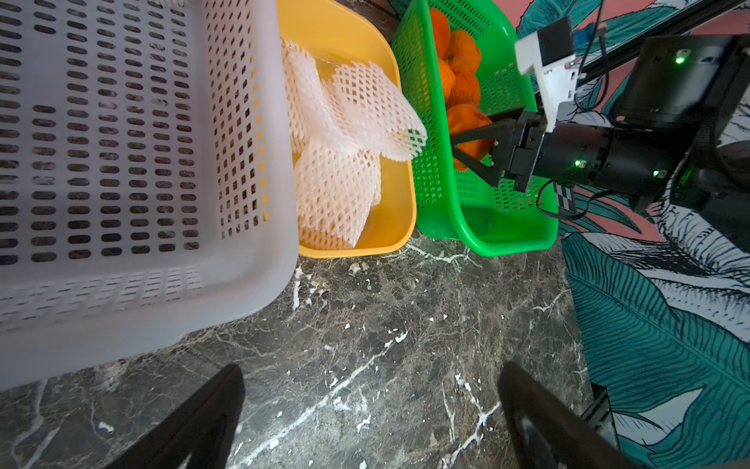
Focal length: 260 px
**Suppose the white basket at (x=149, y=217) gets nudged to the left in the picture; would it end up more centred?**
no

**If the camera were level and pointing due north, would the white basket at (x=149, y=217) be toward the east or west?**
west

